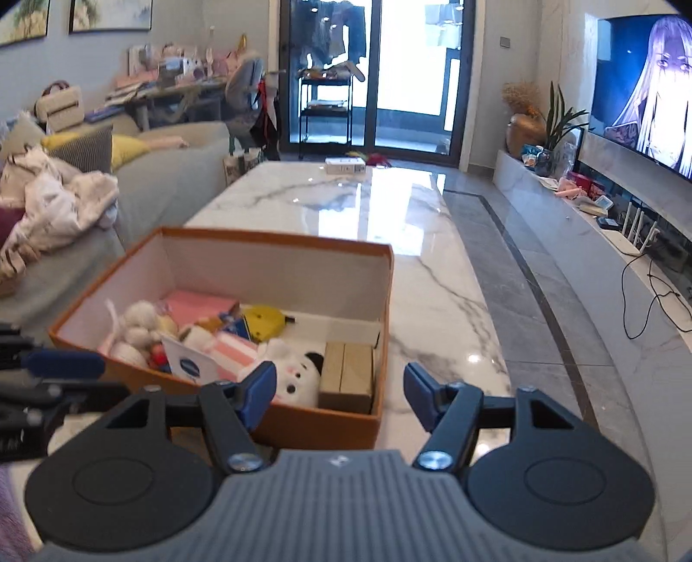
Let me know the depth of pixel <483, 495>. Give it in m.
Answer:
I'd estimate 0.044 m.
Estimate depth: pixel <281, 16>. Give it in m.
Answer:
Roughly 2.006 m from the viewpoint.
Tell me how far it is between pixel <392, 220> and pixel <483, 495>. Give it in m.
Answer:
It comes to 0.665 m.
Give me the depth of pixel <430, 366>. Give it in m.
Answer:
Approximately 0.356 m.
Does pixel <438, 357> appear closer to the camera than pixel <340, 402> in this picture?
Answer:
no
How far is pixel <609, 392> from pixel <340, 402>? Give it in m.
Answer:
About 1.023 m, straight-line.
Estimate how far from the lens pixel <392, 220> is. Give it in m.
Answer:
It's roughly 0.677 m from the lens.
